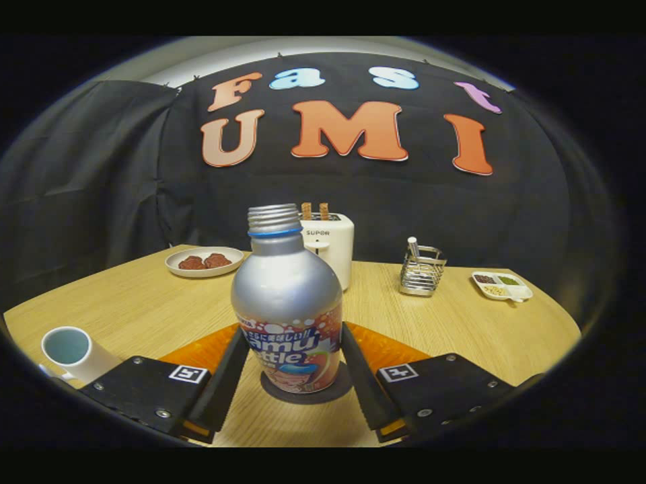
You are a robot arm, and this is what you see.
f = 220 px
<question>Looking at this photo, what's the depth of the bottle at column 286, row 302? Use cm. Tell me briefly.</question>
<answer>That's 9.7 cm.</answer>
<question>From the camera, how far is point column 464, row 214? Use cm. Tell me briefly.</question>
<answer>Maybe 61.8 cm.</answer>
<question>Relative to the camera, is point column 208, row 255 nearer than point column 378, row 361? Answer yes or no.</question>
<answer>no</answer>
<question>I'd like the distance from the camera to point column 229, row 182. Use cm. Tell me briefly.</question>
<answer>76.4 cm, roughly.</answer>
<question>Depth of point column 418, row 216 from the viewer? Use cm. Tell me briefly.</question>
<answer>It's 65.5 cm away.</answer>
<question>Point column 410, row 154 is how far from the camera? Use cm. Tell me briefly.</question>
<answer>That's 60.4 cm.</answer>
